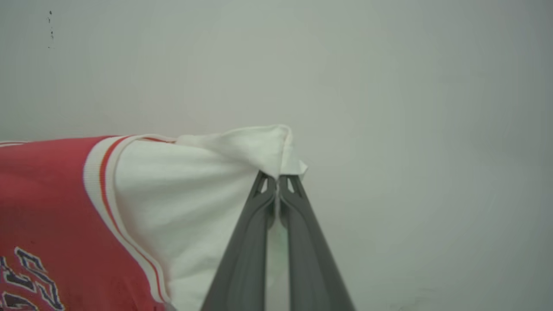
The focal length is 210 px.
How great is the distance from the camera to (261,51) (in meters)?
0.27

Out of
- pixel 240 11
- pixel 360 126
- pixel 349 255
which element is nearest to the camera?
pixel 240 11

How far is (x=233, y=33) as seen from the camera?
0.26 meters

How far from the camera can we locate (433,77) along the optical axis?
281 mm

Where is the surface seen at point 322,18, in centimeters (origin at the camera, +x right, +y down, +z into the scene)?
(5.8, -16.8, 25.9)

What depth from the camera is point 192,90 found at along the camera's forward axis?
28.9 centimetres

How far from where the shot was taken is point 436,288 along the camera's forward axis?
40.6 cm

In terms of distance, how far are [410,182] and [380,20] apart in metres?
0.25

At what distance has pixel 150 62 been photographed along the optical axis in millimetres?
275

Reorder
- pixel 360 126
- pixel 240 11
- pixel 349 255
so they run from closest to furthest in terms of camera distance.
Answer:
pixel 240 11 < pixel 360 126 < pixel 349 255

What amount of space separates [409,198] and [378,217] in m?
0.06

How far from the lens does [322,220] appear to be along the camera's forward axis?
1.175 feet

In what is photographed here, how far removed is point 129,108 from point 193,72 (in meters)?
0.11

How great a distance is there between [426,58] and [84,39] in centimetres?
45.4

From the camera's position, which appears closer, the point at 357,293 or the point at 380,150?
the point at 380,150

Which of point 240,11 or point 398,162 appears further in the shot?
point 398,162

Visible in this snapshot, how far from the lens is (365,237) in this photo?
14.70 inches

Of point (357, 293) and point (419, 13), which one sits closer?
point (419, 13)

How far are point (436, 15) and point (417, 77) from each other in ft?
0.26

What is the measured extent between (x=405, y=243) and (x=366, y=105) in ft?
0.89

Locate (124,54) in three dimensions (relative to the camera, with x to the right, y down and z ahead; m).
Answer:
(-0.201, -0.131, 0.271)

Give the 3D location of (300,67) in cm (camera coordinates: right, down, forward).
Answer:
(3.3, -11.6, 28.2)

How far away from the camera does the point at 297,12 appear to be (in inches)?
10.11
